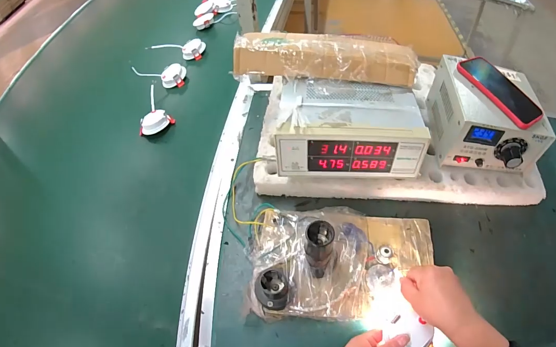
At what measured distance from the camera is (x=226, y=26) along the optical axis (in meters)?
0.95

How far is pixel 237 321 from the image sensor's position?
430 mm

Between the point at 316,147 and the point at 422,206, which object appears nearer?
the point at 316,147

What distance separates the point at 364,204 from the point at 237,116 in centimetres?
33.4

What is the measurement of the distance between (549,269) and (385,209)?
0.34 metres

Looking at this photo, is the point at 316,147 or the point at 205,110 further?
the point at 205,110

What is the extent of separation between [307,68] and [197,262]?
0.36 m

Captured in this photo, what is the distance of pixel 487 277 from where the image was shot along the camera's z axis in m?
0.41

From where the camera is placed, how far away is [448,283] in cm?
32.4

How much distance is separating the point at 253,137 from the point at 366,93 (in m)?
0.25

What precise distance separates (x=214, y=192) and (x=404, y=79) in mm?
380

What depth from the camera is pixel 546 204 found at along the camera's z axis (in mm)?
478

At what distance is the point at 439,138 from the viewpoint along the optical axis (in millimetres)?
517

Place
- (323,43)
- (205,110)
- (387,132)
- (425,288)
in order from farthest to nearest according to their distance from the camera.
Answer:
(205,110), (323,43), (387,132), (425,288)

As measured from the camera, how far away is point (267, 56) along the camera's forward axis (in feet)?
1.63

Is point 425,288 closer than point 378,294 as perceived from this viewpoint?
Yes

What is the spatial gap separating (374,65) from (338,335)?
1.361ft

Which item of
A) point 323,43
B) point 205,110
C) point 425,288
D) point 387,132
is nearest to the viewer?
point 425,288

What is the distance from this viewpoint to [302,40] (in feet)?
1.60

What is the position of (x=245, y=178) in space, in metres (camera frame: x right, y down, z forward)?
(-0.059, 0.009, 0.576)

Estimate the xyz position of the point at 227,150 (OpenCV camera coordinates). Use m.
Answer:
(-0.100, -0.044, 0.627)

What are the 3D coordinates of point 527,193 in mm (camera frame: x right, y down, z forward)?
(462, 32, 462)

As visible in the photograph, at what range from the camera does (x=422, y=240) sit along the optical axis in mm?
456
